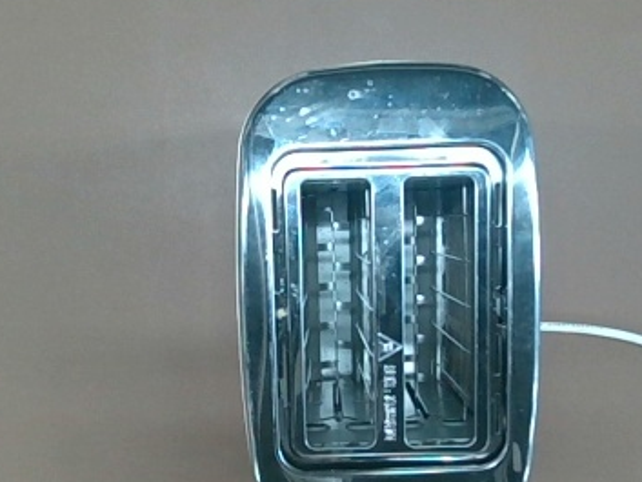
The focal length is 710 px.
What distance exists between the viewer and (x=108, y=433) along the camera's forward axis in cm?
54.2

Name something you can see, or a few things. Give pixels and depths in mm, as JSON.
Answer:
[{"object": "toaster", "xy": [386, 348], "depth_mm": 358}]

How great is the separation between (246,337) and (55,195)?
0.256 meters

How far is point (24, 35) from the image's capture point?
0.533 metres

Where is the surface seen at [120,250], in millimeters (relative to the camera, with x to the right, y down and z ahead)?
(-154, 7, 538)

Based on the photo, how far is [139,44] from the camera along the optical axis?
21.04 inches

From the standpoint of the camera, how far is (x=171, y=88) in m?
0.536

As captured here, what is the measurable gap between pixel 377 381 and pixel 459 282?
0.082 meters

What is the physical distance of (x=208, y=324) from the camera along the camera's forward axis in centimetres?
54.1

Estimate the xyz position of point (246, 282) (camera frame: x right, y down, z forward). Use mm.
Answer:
(-38, 22, 360)

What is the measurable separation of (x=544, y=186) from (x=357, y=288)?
0.201 meters

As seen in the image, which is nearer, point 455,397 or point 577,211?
point 455,397

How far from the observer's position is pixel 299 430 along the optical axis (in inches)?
14.17

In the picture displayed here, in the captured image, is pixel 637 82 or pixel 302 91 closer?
pixel 302 91

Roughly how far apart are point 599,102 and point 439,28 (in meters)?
0.132

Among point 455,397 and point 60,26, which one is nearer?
point 455,397

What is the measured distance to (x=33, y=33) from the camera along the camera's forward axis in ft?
1.751

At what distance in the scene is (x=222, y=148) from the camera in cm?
53.7
